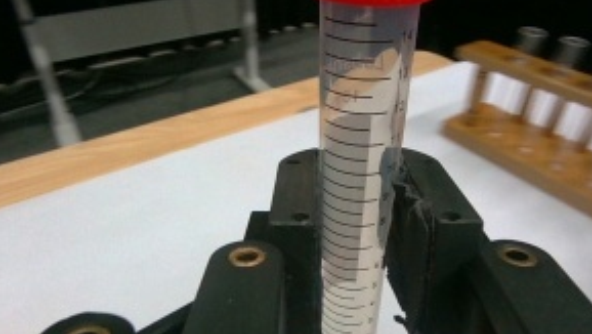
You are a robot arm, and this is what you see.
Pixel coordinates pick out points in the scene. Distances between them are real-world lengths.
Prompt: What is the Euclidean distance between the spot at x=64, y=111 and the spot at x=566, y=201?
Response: I get 161 cm.

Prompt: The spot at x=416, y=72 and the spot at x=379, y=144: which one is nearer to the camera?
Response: The spot at x=379, y=144 is nearer.

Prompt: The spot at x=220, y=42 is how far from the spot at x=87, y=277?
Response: Best guess: 209 cm.

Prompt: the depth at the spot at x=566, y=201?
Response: About 33 cm.

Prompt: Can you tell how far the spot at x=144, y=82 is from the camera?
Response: Somewhere near 191 cm.

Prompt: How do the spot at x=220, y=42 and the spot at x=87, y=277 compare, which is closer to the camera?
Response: The spot at x=87, y=277, I think.

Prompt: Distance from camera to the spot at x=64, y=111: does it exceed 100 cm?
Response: Yes.

